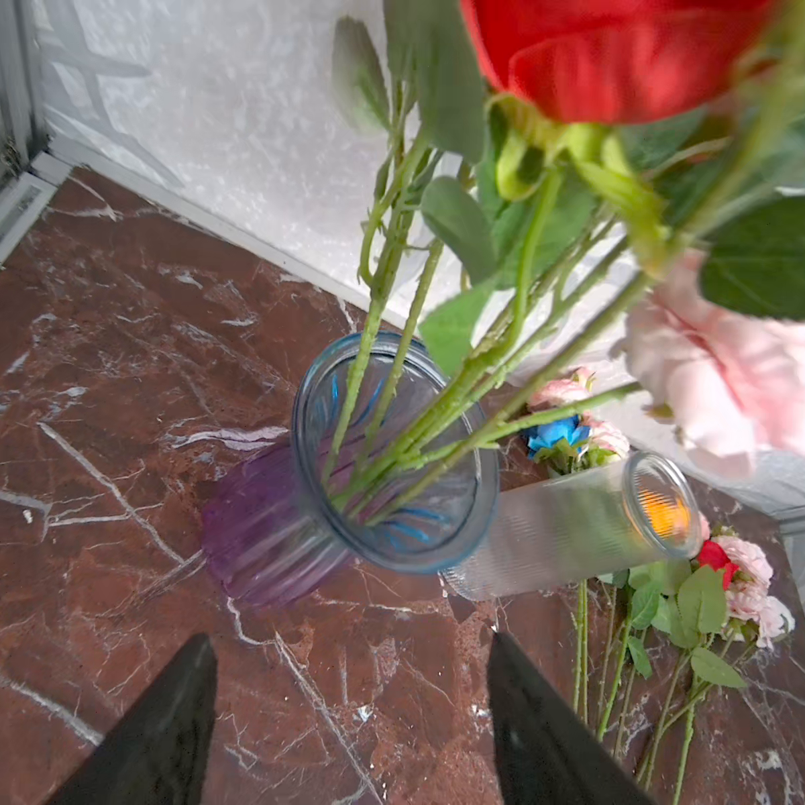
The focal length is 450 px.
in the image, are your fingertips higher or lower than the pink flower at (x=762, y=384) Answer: lower
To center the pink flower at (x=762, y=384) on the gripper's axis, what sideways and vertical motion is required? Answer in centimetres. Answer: right 12 centimetres / up 3 centimetres
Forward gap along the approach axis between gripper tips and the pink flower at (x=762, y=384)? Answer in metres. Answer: 0.06 metres
